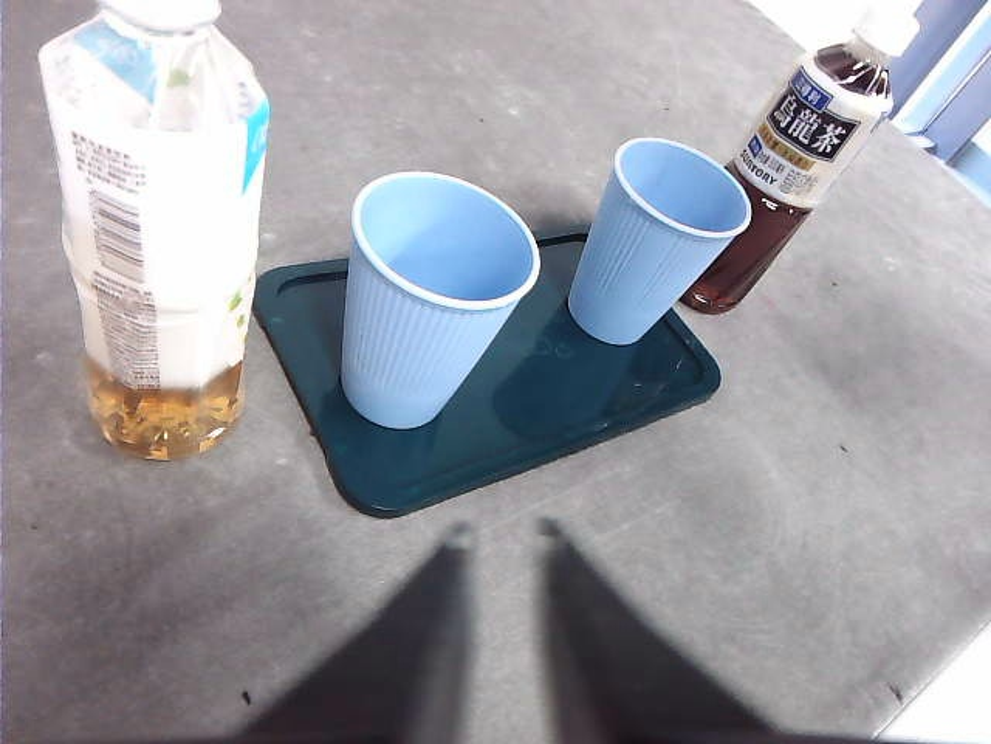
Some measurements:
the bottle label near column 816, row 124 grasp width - 5.8 centimeters.
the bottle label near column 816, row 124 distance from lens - 41.1 centimeters.
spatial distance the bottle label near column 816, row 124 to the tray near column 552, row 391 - 21.8 centimeters.
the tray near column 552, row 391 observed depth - 42.3 centimeters.
